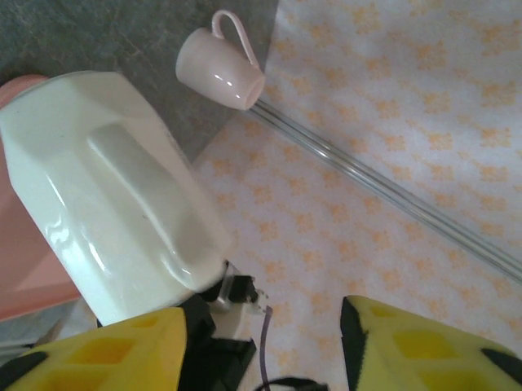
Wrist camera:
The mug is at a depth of 16.0 in.
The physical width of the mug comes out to 4.3 in.
